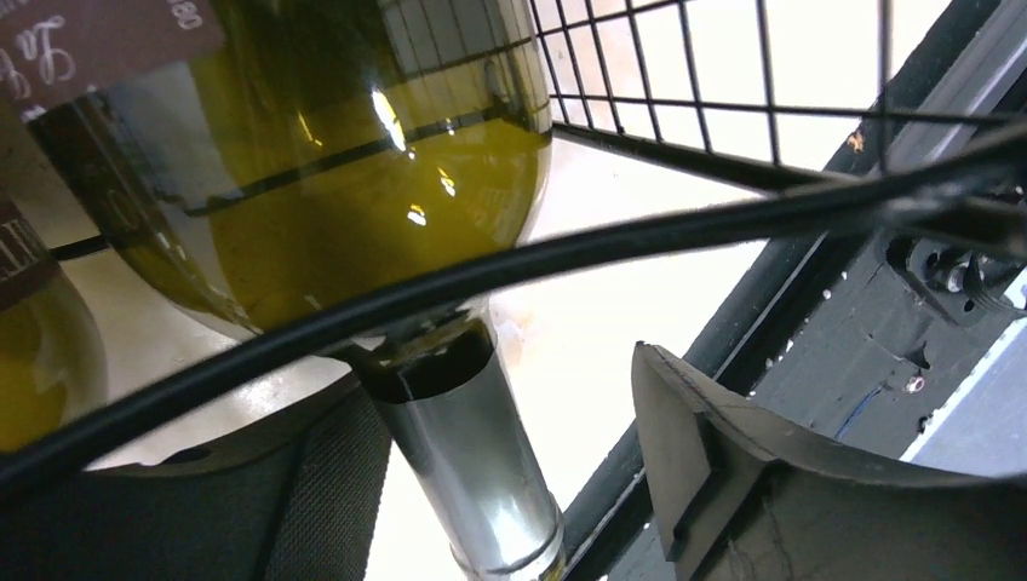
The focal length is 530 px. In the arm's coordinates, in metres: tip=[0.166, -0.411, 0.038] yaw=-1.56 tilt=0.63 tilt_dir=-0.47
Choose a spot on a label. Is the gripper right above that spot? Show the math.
Label: pixel (80, 45)
Spot straight below the gripper: (498, 328)
Gap right in the image ~ -0.067 m
Gap up in the image ~ 0.072 m
Image right, in the arm's axes = (cos(yaw), sin(yaw)) = (cos(-1.56), sin(-1.56)) = (0.011, -1.000)
Image up, in the arm's axes = (-sin(yaw), cos(yaw)) = (1.000, 0.011)
Move = gap right * image right + gap up * image up = -0.067 * (0.011, -1.000) + 0.072 * (1.000, 0.011) = (0.071, 0.068) m
Goal = tip + move = (0.166, -0.411) + (0.071, 0.068) = (0.237, -0.343) m
Distance to move = sqrt(0.071**2 + 0.068**2) = 0.098 m
Lined up (within 0.02 m)? 0.098 >= 0.02, so no
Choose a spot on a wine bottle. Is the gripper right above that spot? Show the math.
Wine bottle: pixel (51, 350)
Spot straight below the gripper: (498, 328)
Gap right in the image ~ -0.091 m
Gap up in the image ~ 0.029 m (as if seen from straight overhead; perspective puts the point's pixel below the landing spot)
Image right, in the arm's axes = (cos(yaw), sin(yaw)) = (cos(-1.56), sin(-1.56)) = (0.011, -1.000)
Image up, in the arm's axes = (-sin(yaw), cos(yaw)) = (1.000, 0.011)
Move = gap right * image right + gap up * image up = -0.091 * (0.011, -1.000) + 0.029 * (1.000, 0.011) = (0.028, 0.091) m
Goal = tip + move = (0.166, -0.411) + (0.028, 0.091) = (0.194, -0.320) m
Distance to move = sqrt(0.028**2 + 0.091**2) = 0.095 m
Lined up (within 0.02 m)? 0.095 >= 0.02, so no
